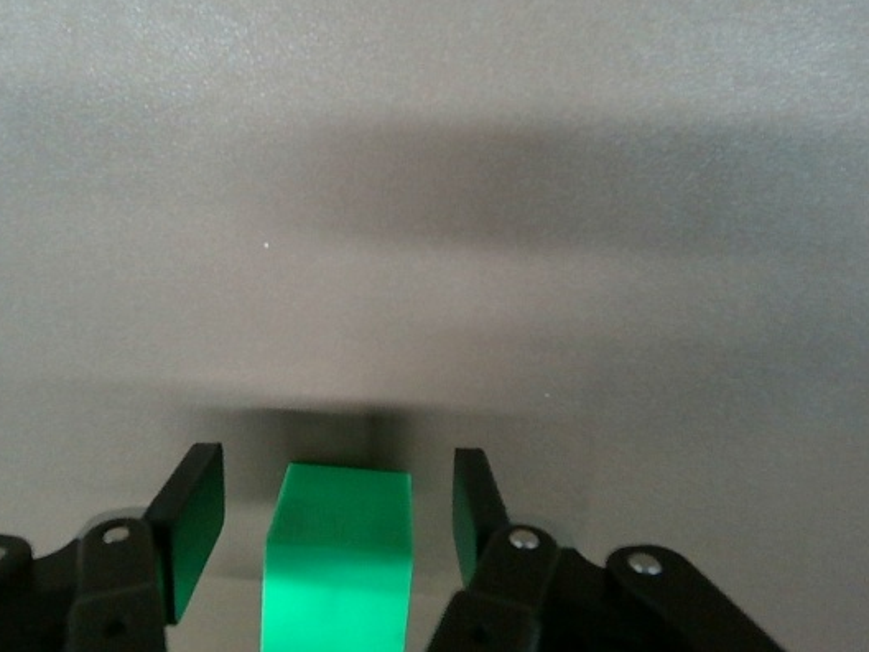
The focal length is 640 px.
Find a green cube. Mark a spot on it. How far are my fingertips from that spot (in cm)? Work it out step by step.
Where the fingertips would meet: at (336, 505), depth ≈ 16.4 cm
Green cube: at (336, 555), depth ≈ 14.0 cm
Forward = object depth - fingertip depth = 14.0 - 16.4 = -2.4 cm
Right of the fingertips ≈ 0.1 cm
Down from the fingertips ≈ 0.2 cm
Total distance = √(forward² + right² + down²) = √((-2.4)² + 0.1² + 0.2²) = 2.4 cm
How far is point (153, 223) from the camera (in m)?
0.160
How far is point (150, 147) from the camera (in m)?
0.156
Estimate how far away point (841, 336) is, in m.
0.159
